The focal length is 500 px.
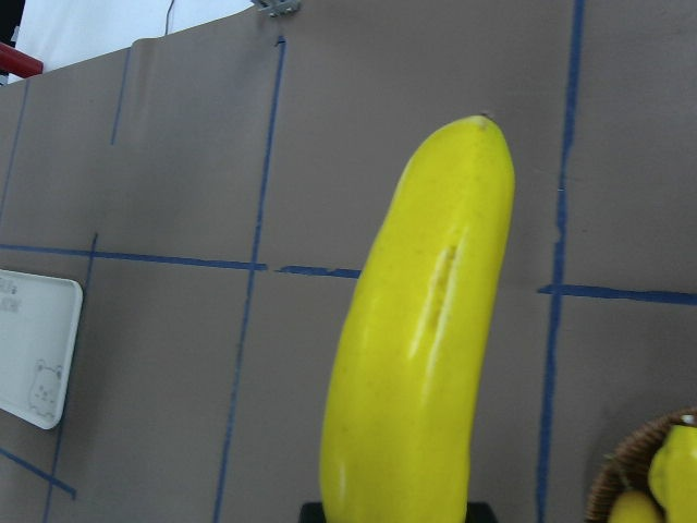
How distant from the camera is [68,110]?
3.452ft

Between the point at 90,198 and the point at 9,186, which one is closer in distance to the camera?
the point at 90,198

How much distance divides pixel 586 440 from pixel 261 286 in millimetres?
424

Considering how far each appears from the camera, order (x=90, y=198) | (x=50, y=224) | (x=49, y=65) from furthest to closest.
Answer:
(x=49, y=65), (x=50, y=224), (x=90, y=198)

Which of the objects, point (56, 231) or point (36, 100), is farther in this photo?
point (36, 100)

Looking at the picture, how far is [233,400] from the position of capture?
676mm

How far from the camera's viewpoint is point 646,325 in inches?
17.15

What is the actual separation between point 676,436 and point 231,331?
0.528 m

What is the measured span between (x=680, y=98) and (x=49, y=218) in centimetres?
107.4

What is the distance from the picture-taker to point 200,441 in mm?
695

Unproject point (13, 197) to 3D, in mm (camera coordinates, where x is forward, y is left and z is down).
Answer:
(1124, 752, -139)

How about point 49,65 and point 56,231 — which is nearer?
point 56,231

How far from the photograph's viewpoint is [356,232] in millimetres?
613

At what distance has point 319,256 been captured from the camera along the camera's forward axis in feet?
2.093

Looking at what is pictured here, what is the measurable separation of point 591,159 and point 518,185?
0.071 meters

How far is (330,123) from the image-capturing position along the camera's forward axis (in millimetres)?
662

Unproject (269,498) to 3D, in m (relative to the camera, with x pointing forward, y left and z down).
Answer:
(0.620, 0.099, 0.294)

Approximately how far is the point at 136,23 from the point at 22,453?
922mm

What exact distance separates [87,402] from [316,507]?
84.4 cm

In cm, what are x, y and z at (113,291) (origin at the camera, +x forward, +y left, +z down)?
(86.1, 40.4, 5.4)

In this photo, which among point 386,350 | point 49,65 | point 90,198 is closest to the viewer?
point 386,350

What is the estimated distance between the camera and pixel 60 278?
962mm

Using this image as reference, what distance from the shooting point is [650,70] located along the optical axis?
46.6 centimetres
